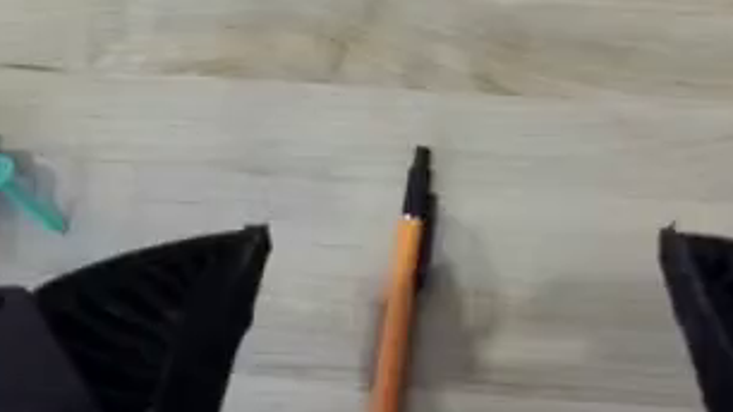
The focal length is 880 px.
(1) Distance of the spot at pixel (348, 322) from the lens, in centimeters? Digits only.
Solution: 39.8
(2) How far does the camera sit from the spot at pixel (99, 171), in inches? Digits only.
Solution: 16.7
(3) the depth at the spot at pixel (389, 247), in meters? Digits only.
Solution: 0.401
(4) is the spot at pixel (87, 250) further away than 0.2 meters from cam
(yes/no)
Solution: yes
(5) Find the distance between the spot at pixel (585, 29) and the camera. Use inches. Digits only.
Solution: 15.9
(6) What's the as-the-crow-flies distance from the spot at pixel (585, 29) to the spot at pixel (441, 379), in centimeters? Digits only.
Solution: 17.6
